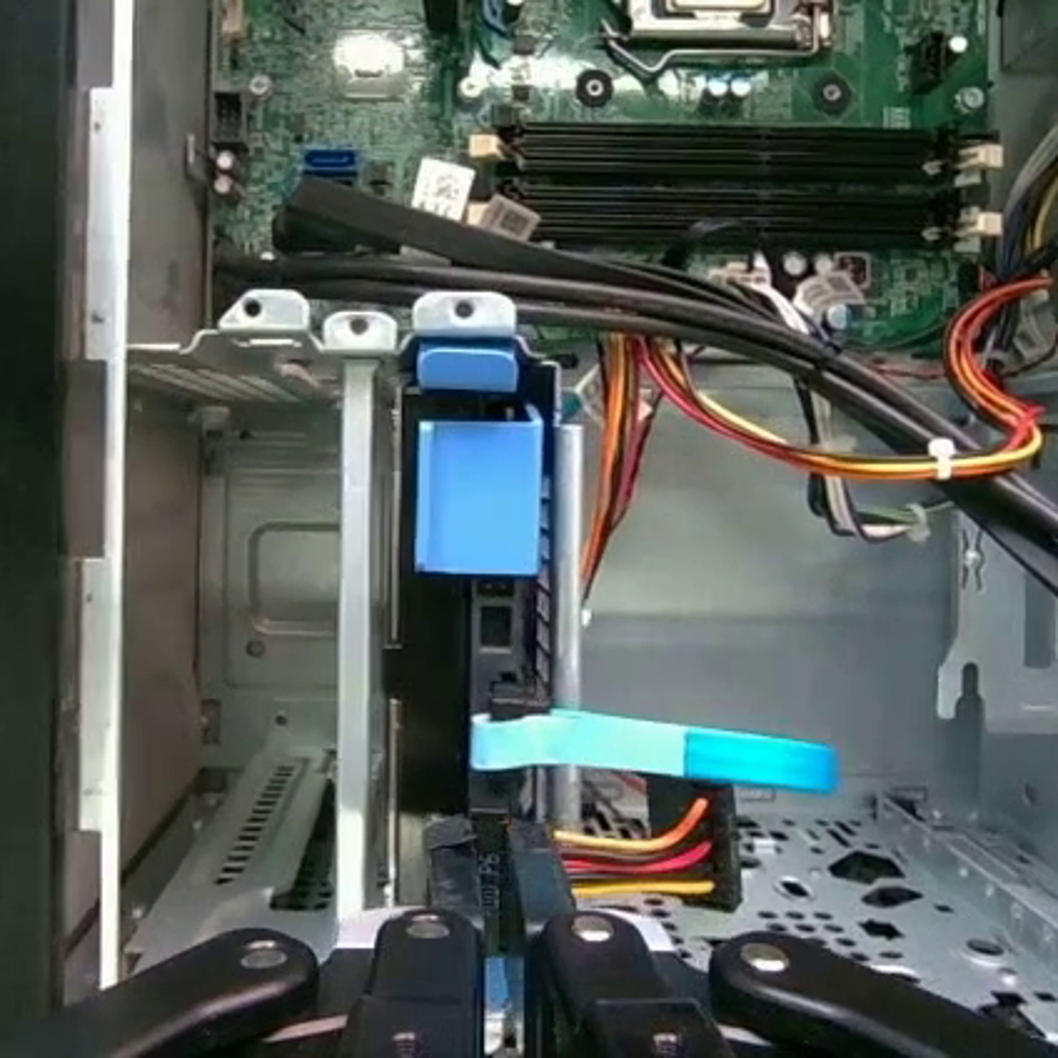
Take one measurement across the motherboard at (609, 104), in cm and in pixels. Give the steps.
Real span ~ 24.5 cm
Edge pixels: (213, 104), (989, 104)
Apparent span = 989 - 213 = 776 px
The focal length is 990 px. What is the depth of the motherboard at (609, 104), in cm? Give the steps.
Distance from the camera = focal length * real span / apparent span = 990 * 24.5 / 776 = 31.3 cm
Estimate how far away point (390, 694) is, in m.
0.175
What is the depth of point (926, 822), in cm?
31.6
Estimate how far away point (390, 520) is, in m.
0.179
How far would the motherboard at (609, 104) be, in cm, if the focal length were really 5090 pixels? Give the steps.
Distance from the camera = focal length * real span / apparent span = 5090 * 24.5 / 776 = 160.7 cm
